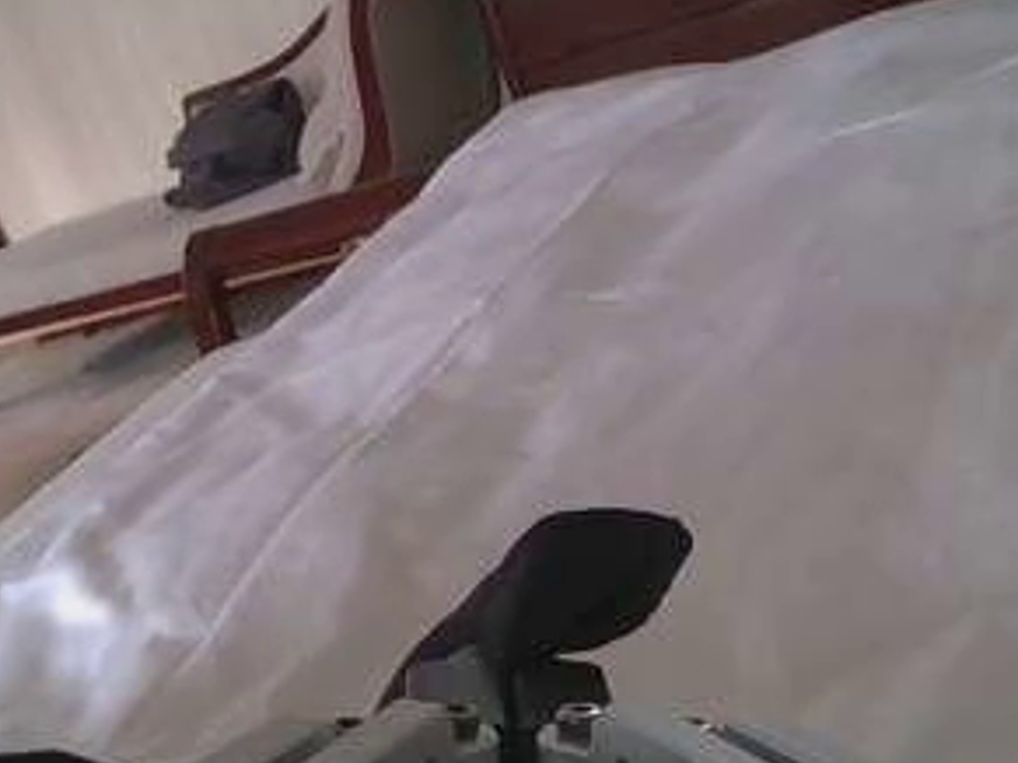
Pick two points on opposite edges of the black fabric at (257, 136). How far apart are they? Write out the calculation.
True size ≈ 36.5 cm
Edges: (177, 168), (303, 118)
Size in the image = √((303 - 177)² + (168 - 118)²) = 136 px
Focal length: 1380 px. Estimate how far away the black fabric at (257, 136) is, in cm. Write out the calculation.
Distance from the camera = focal length · true size / size in the image = 1380 · 36.5 / 136 = 370.4 cm
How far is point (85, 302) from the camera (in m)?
3.708
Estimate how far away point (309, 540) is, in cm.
67.0
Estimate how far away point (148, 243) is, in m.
3.565
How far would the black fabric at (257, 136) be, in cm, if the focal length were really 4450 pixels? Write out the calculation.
Distance from the camera = focal length · true size / size in the image = 4450 · 36.5 / 136 = 1194.3 cm
